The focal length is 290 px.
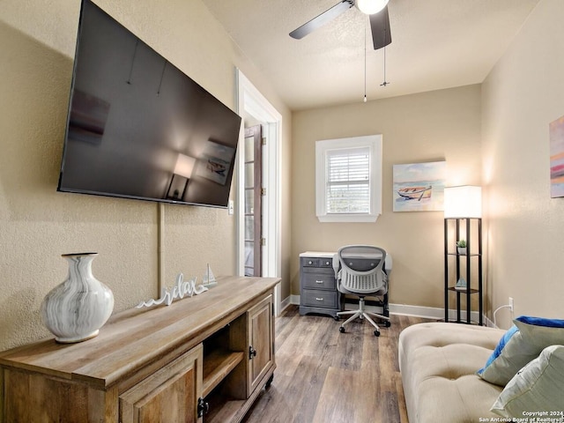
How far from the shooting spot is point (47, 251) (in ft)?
3.69

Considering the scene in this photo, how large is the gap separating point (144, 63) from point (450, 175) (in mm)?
3387

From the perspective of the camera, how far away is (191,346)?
1.19 meters

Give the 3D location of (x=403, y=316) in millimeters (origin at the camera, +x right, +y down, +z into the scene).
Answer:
(1469, 1276, 3551)

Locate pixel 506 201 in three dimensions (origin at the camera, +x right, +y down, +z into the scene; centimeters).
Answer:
(209, -9, 273)

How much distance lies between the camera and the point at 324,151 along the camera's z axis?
13.2 feet

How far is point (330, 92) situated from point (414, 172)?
1417mm

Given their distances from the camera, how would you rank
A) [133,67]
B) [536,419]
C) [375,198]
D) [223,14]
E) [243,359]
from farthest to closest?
[375,198], [223,14], [243,359], [133,67], [536,419]

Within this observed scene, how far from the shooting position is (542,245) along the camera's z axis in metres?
2.10

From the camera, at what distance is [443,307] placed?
3484 mm

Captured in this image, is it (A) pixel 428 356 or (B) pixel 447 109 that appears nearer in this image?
(A) pixel 428 356

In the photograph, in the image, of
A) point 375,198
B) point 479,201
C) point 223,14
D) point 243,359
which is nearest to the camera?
point 243,359

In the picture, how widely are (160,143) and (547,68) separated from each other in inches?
102

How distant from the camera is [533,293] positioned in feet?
7.27

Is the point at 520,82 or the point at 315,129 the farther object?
the point at 315,129

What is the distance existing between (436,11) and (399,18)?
0.85 feet

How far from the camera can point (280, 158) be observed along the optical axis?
12.0ft

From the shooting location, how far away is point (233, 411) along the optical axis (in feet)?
5.22

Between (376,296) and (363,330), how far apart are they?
52cm

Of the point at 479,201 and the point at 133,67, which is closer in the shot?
the point at 133,67

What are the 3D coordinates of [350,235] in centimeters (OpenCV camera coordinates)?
(90, 32, 386)

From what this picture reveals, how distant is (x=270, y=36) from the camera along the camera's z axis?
251 centimetres

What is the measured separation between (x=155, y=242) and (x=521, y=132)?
2.93m
